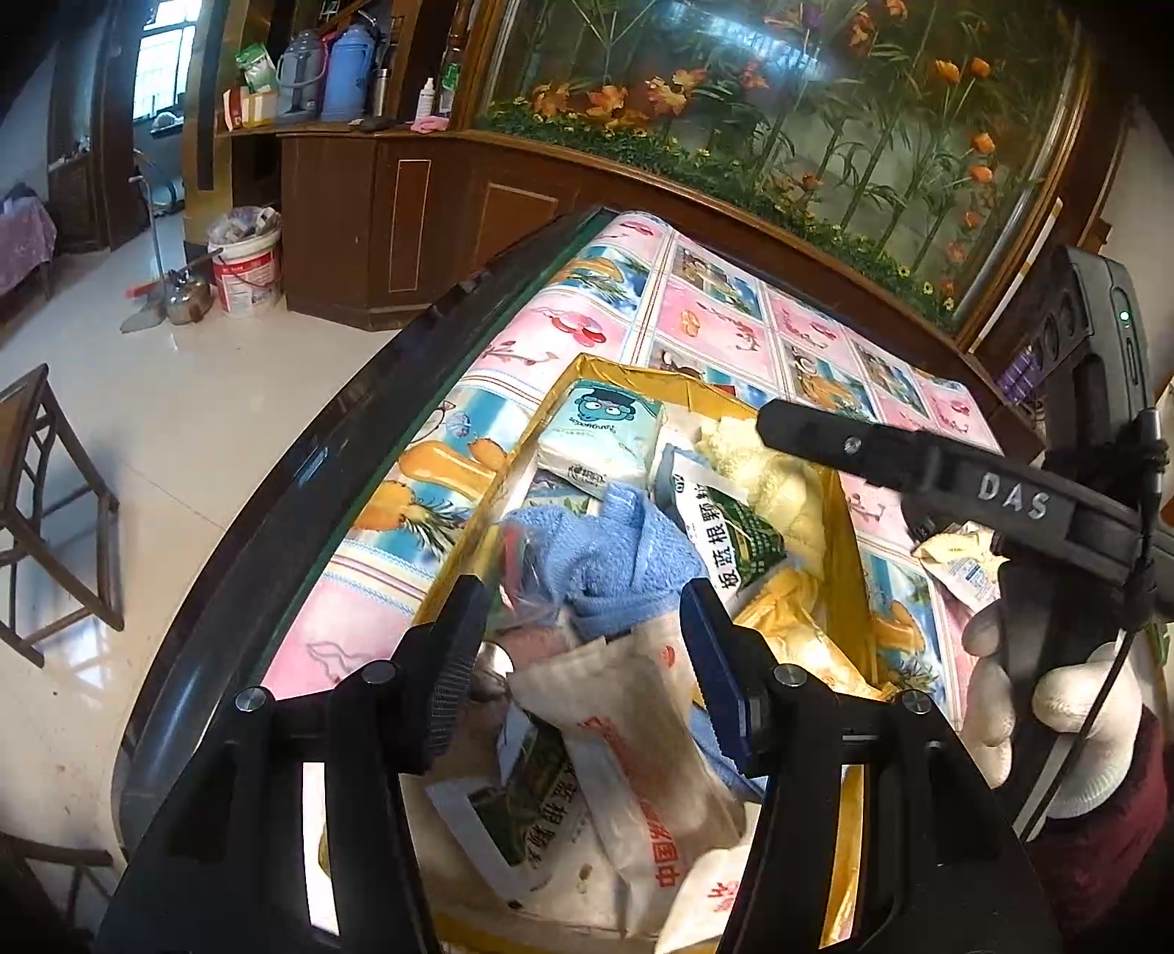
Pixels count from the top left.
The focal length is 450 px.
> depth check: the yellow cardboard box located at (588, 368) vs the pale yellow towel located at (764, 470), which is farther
The yellow cardboard box.
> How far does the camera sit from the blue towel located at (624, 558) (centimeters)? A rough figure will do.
17 cm.
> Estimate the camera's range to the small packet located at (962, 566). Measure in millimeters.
273 mm.
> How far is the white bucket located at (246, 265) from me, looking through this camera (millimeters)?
1160 mm.
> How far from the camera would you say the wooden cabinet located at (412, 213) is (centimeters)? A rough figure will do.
118 cm.
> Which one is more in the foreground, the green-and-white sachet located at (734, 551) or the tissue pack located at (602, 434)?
The green-and-white sachet.
